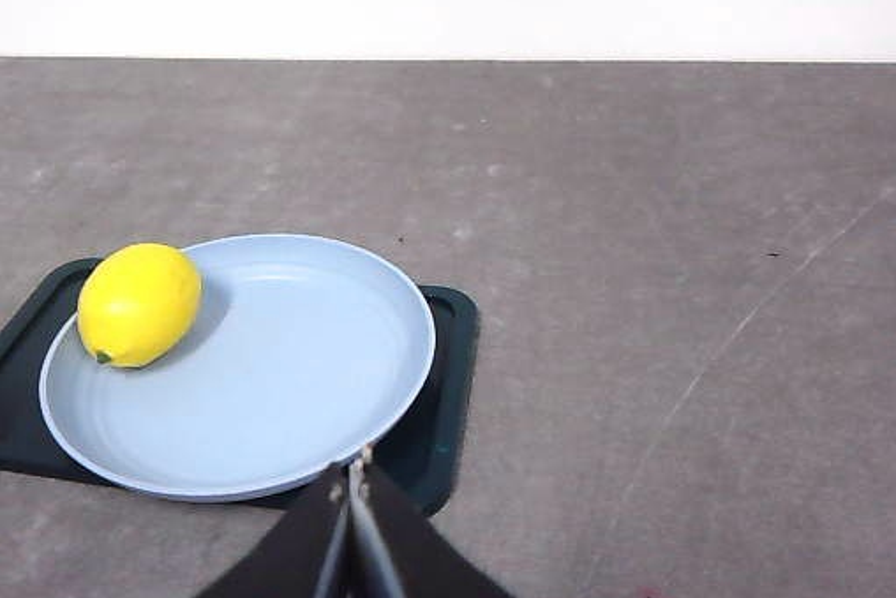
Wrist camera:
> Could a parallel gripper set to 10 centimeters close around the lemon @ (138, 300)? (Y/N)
Y
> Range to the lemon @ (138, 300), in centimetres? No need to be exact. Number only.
40
